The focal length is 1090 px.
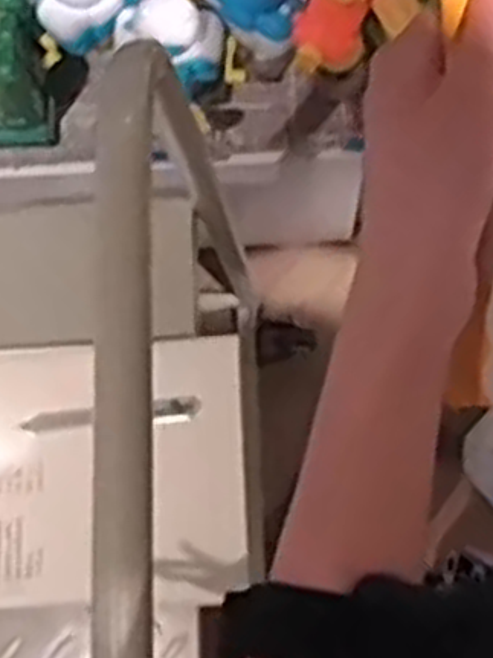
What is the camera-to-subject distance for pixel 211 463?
81.3cm

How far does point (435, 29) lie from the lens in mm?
353

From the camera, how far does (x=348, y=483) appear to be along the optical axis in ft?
1.065

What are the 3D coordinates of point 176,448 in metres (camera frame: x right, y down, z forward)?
(-0.051, 0.084, 0.806)

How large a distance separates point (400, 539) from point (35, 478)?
0.562m

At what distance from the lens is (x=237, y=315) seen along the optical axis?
4.468ft

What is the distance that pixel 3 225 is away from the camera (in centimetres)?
94.1

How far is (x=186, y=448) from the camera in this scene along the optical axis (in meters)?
0.809

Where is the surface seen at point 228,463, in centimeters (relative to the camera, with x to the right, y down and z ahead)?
(-1.3, 9.6, 81.8)

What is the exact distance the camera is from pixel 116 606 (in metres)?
0.467

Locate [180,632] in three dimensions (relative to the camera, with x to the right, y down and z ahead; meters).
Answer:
(-0.049, 0.223, 0.851)

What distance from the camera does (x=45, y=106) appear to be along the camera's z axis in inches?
37.88

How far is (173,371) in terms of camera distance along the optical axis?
0.811m
